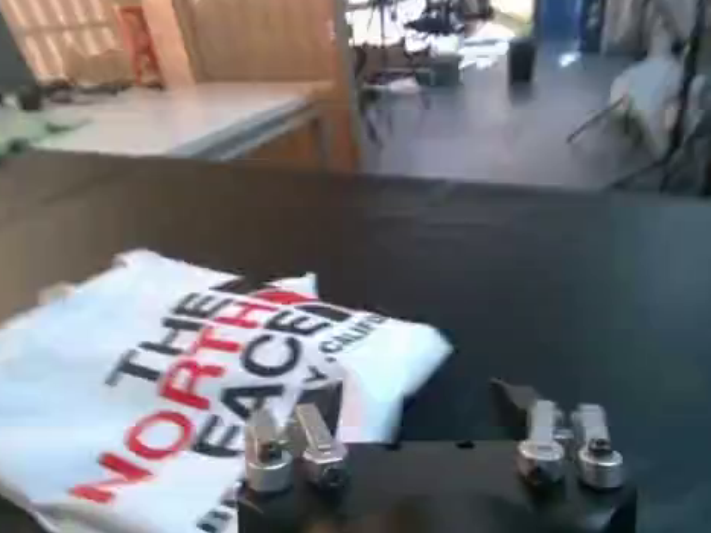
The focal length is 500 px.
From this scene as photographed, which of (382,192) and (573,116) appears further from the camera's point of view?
(573,116)

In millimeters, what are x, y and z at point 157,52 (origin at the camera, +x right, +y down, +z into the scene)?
(-604, -656, 1578)

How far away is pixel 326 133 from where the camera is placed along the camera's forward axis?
51.94 inches

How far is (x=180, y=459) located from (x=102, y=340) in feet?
0.387

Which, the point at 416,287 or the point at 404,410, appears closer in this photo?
the point at 404,410

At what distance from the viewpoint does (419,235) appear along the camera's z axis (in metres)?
0.436

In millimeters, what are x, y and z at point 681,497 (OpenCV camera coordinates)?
(135, 96, 192)

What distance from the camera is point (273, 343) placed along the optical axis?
27.4 centimetres

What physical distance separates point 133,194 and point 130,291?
41.2 centimetres

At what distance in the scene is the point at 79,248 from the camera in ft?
1.996

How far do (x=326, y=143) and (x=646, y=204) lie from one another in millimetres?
1042

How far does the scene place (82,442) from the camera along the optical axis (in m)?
0.267

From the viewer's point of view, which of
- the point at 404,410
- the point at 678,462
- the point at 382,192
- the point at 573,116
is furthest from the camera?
the point at 573,116

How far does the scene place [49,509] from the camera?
0.790ft

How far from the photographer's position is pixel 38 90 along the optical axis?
5.118ft

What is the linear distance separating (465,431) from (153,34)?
65.50 inches

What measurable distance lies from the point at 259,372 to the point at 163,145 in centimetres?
83.6

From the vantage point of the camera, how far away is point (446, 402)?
269 mm

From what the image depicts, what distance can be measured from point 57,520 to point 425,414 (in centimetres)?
18.3

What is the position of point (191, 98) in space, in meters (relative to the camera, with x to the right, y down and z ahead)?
(-0.445, -0.457, 1.395)

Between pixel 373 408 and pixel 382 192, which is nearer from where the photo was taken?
pixel 373 408

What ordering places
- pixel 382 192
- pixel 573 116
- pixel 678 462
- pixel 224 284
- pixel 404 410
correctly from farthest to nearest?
pixel 573 116 > pixel 382 192 > pixel 224 284 > pixel 404 410 > pixel 678 462

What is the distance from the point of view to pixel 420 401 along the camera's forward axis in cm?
27.5
